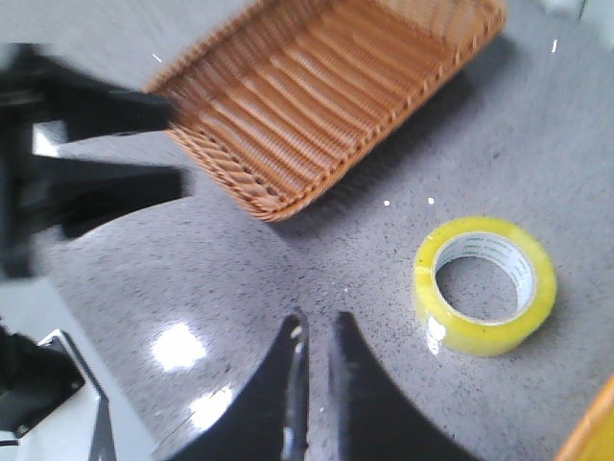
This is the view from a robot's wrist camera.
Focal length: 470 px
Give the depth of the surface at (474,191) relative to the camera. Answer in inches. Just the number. 18.4
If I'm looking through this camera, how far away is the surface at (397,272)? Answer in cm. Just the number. 44.1
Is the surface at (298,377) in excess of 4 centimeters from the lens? yes
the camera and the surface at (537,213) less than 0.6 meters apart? yes
